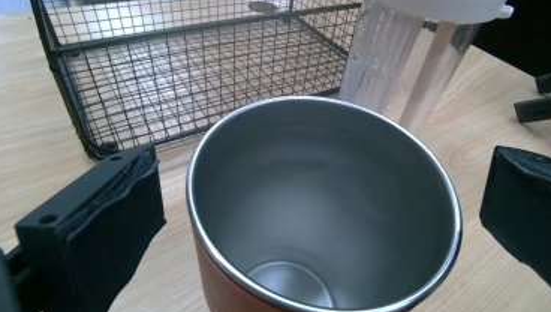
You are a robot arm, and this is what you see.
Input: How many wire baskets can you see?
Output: There is one wire basket.
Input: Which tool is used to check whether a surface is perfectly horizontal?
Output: A spirit level
Input: Let me know the depth of pixel (198, 281). Roughly is fine.
Output: I'd estimate 21 centimetres.
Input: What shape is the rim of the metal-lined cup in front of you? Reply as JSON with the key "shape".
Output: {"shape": "round"}
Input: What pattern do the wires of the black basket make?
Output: A square grid
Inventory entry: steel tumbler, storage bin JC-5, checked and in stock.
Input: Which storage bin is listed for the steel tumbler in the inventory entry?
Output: JC-5
